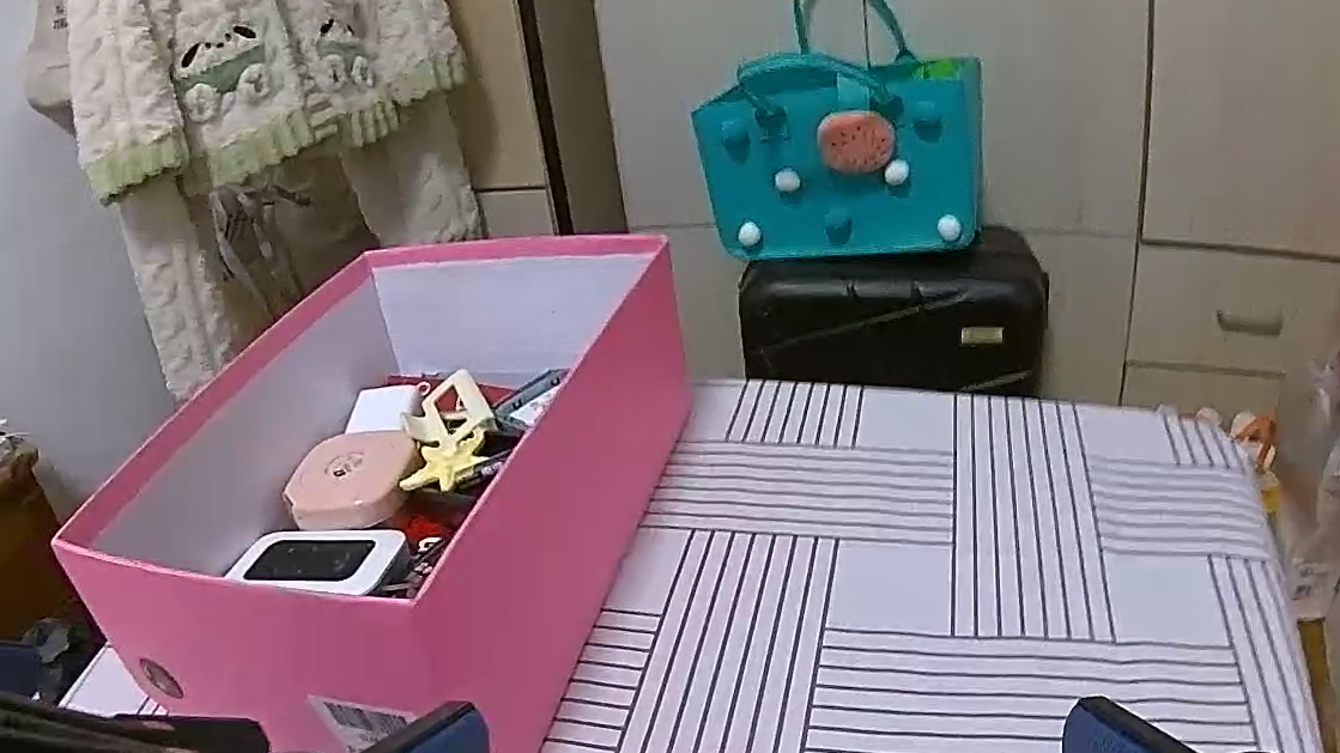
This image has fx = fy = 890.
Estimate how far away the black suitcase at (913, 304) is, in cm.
101.1
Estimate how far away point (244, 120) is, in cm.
88.0
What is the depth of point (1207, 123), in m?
0.958
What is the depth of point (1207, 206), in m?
1.023
